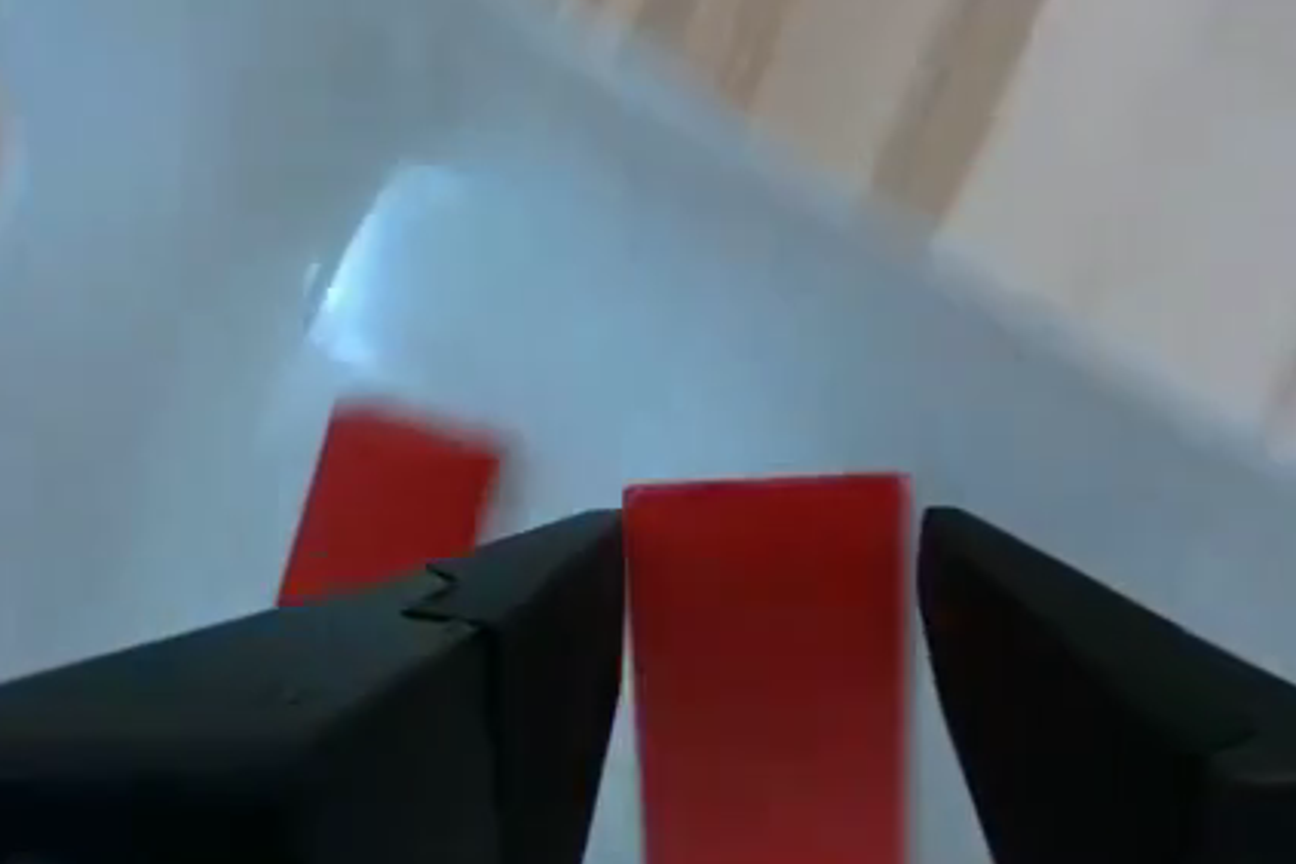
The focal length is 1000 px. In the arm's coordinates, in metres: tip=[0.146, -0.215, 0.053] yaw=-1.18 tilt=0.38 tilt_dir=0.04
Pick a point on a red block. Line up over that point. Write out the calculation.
Red block: pixel (770, 574)
Where the gripper would land: (772, 557)
Offset right in the picture ≈ -0.002 m
Offset up in the picture ≈ 0.000 m
Picture right, in the arm's axes = (cos(yaw), sin(yaw)) = (cos(-1.18), sin(-1.18)) = (0.381, -0.925)
Picture up, in the arm's axes = (-sin(yaw), cos(yaw)) = (0.925, 0.381)
Move = offset right × picture right + offset up × picture up = -0.002 × (0.381, -0.925) + 0.000 × (0.925, 0.381) = (-0.001, 0.002) m
Goal = tip + move = (0.146, -0.215) + (-0.001, 0.002) = (0.145, -0.213) m
Length of the move = √((-0.001)² + 0.002²) = 0.002 m
Lined up to begin with (within 0.02 m)? 0.002 < 0.02, so yes
